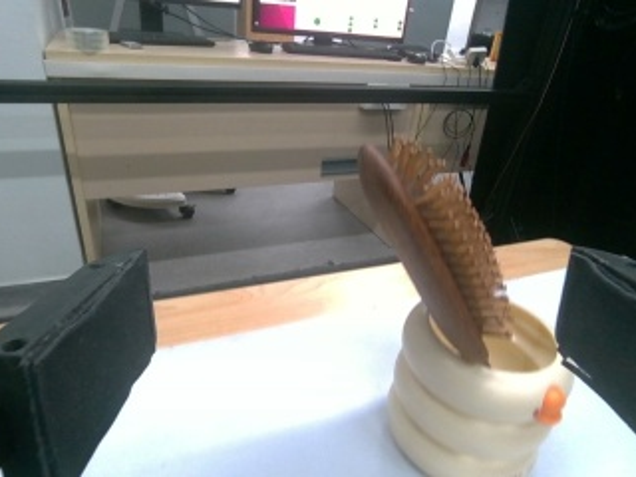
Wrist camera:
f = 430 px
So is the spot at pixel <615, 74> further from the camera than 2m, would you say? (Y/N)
N.
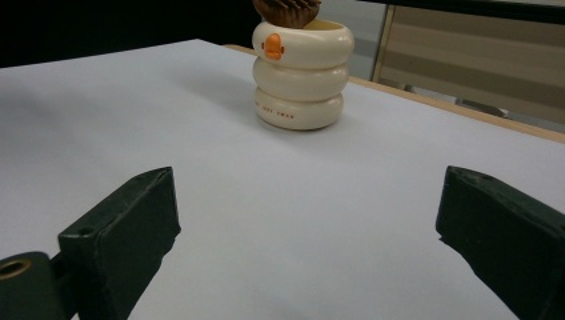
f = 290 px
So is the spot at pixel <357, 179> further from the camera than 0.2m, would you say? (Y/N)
Y.
